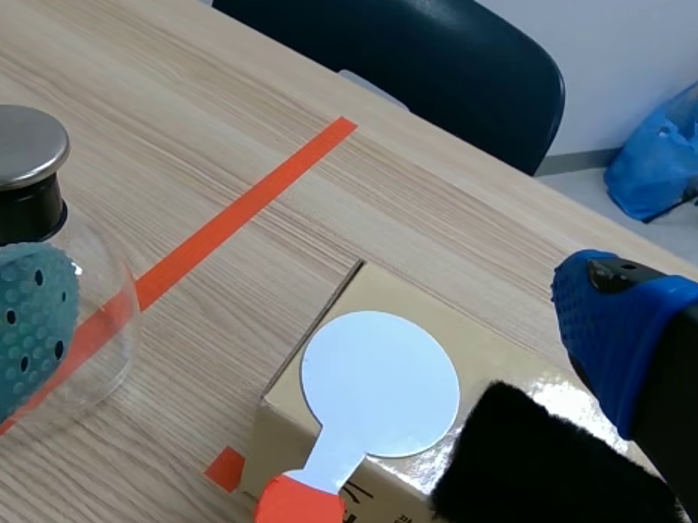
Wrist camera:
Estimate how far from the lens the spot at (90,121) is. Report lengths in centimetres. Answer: About 49.6 centimetres.
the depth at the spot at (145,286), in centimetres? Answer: About 40.0 centimetres.
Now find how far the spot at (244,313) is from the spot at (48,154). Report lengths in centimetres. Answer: About 19.0 centimetres.
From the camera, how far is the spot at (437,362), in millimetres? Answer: About 274 millimetres.
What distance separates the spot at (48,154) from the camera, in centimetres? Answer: About 23.6 centimetres.
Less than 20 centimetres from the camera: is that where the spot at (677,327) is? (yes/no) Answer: Yes.
